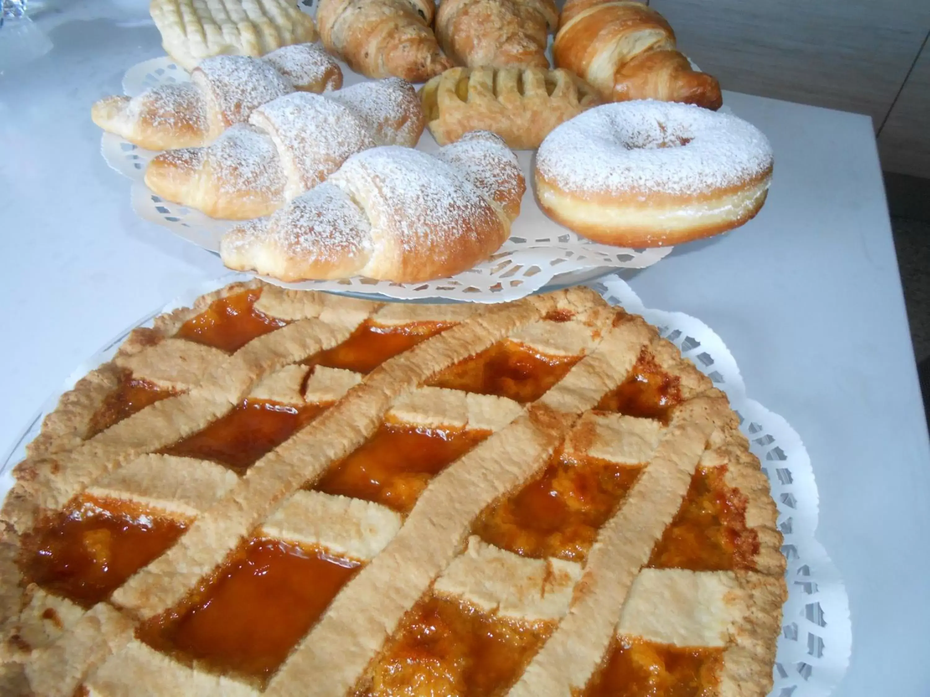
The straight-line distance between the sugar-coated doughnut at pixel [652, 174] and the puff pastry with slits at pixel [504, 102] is 10 centimeters.
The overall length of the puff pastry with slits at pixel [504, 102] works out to 9 centimeters.
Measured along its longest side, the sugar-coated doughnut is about 10 centimeters.
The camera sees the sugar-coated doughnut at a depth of 42 centimeters.
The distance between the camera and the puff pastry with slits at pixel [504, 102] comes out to 49 centimeters.
